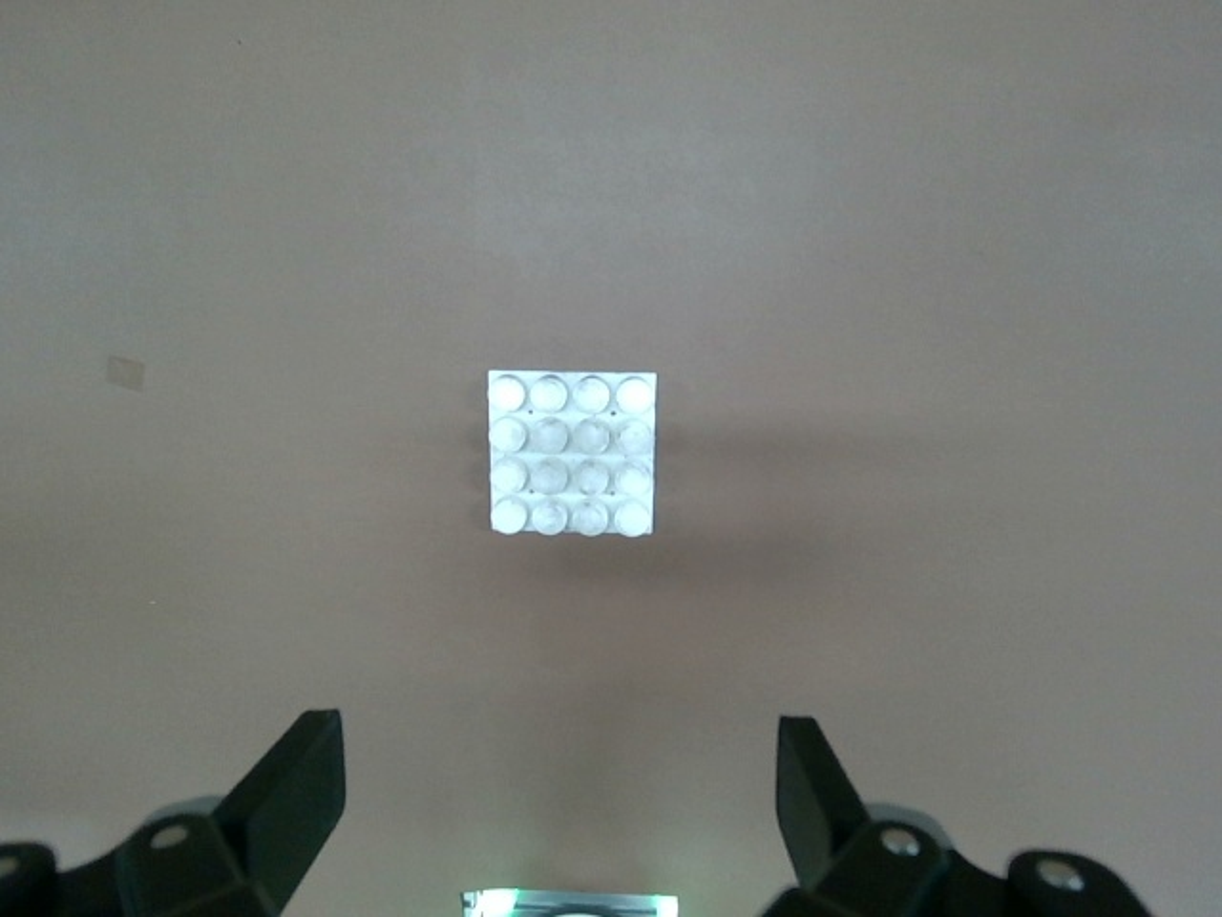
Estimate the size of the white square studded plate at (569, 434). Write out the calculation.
Actual size ≈ 12.4 cm
Edge pixels: (492, 452), (654, 455)
Apparent size = sqrt((654 - 492)^2 + (455 - 452)^2) = 162 px
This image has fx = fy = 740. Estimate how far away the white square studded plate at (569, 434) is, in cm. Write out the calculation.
Depth = focal length * actual size / apparent size = 740 * 12.4 / 162 = 56.6 cm
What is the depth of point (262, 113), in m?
0.54
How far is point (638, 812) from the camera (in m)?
0.66
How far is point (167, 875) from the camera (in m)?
0.10
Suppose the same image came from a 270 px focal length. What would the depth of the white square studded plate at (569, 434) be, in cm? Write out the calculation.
Depth = focal length * actual size / apparent size = 270 * 12.4 / 162 = 20.7 cm
